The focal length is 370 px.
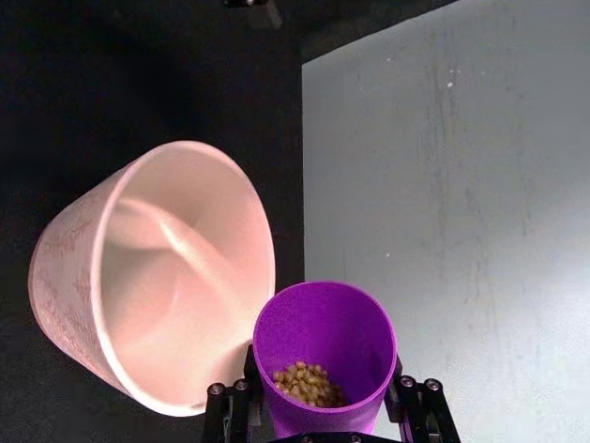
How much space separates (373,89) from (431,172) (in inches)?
8.61

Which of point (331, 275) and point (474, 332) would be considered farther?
point (331, 275)

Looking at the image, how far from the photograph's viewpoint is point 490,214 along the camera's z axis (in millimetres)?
644

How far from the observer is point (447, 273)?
66.0cm

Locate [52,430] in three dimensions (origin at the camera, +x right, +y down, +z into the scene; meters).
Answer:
(-0.122, 0.105, 0.185)

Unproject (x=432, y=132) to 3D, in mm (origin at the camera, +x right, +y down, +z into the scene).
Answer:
(265, -170, 706)

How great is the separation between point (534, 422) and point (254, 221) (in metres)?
0.61

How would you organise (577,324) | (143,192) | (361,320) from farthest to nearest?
1. (577,324)
2. (143,192)
3. (361,320)

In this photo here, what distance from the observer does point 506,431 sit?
1.931ft

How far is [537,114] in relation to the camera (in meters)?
0.63

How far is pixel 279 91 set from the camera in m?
0.45

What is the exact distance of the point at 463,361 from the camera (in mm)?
630

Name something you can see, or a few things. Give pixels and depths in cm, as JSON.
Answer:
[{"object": "bowl", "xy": [155, 276], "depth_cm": 23.9}, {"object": "cup", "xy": [325, 337], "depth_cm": 16.6}]

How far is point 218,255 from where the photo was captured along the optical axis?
0.824 feet

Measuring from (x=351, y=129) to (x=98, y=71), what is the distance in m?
0.61

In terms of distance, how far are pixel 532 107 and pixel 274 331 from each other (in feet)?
2.25

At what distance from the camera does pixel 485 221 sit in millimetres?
645

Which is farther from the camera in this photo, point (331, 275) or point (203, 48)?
point (331, 275)
